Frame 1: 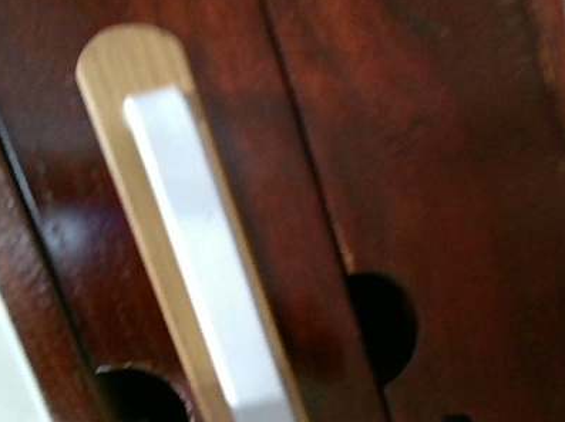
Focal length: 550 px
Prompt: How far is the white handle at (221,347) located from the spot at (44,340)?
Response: About 5.5 centimeters.

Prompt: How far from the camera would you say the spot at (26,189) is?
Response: Roughly 15.5 centimeters.

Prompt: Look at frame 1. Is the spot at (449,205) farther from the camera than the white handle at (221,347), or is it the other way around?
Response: My answer is the spot at (449,205).

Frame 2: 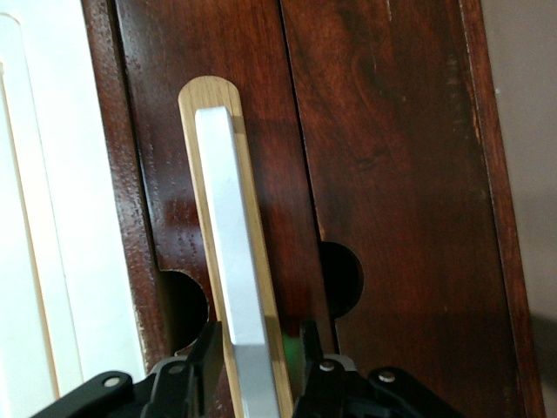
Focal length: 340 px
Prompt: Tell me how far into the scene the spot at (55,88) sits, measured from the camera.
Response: That's 15.8 centimeters.

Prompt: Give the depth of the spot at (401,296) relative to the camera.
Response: Maybe 17.9 centimeters.

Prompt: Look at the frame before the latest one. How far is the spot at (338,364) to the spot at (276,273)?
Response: I'd say 3.8 centimeters.

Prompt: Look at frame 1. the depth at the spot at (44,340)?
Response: Its depth is about 15.8 centimeters.

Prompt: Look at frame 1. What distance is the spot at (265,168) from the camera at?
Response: 17.0 centimeters from the camera.

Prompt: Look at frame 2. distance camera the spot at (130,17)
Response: About 16.2 centimeters from the camera.

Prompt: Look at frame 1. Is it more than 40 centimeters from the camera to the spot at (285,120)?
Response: Nope

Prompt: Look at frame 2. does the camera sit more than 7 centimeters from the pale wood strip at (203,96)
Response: Yep

